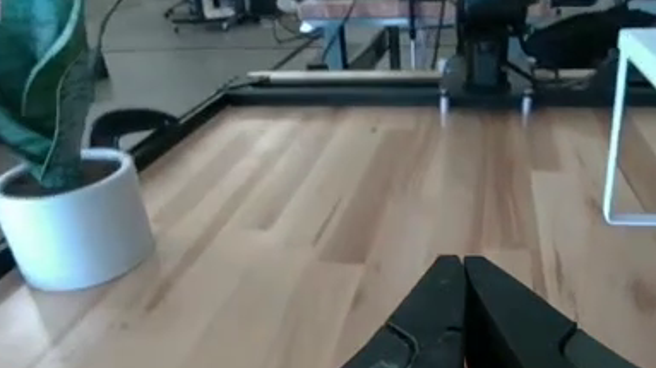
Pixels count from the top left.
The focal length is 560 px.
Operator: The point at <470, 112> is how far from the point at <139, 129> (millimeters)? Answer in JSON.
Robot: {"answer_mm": 411}
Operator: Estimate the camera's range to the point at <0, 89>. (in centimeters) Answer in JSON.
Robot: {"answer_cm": 40.0}
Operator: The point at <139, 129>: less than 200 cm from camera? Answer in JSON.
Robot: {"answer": true}
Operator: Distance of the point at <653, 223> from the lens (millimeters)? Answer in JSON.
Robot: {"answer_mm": 423}
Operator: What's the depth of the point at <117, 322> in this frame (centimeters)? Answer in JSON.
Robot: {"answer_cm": 39.8}
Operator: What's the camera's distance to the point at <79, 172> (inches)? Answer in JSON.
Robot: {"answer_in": 17.6}
